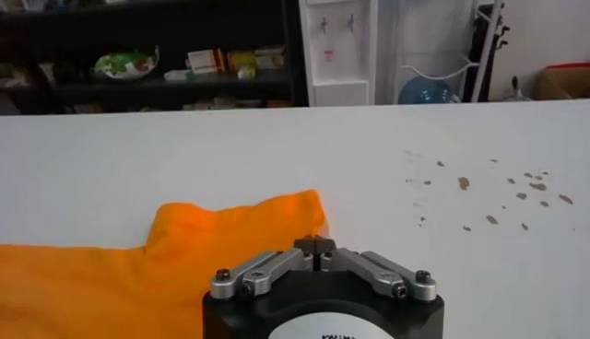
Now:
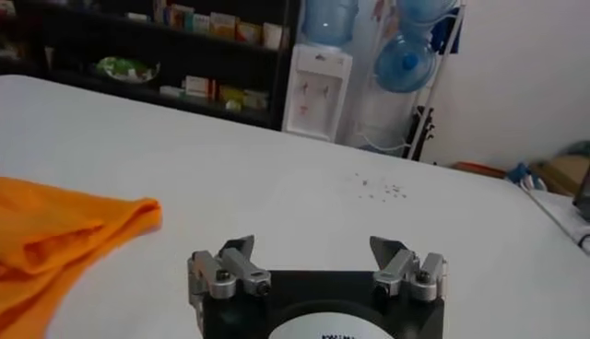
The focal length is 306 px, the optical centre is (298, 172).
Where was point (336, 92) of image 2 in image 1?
[366, 19]
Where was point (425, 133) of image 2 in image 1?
[496, 40]
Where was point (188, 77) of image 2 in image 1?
[190, 54]
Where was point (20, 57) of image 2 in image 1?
[28, 82]
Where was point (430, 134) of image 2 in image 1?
[503, 41]
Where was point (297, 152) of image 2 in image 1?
[318, 142]
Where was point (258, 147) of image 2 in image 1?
[249, 151]
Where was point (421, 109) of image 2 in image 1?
[487, 8]
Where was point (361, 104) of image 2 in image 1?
[401, 27]
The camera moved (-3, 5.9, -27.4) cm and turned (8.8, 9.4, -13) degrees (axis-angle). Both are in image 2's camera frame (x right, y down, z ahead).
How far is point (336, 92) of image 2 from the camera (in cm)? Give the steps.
Same point in image 1: (366, 19)
Lens distortion: small
Corrected for the turn = (366, 19) rotated by (-8.8, -9.4, 13) degrees = (337, 89)
Disparity in y = 89 - 92 = -3 px, too small to triangulate
Estimated depth ≈ 154.0 cm
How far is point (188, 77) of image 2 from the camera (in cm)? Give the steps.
Same point in image 1: (190, 54)
Lens distortion: small
Corrected for the turn = (190, 54) rotated by (-8.8, -9.4, 13) degrees = (163, 72)
Disparity in x = 163 - 188 = -25 px
Pixels from centre = 163 - 298 = -135 px
Depth = (focal length * move right - pixels from centre * move ahead) / disparity = (306 * (-3) - (-135) * (-27.4)) / (-25) = (-918 - 3699) / (-25) = -4617 / (-25) = 184.7 cm
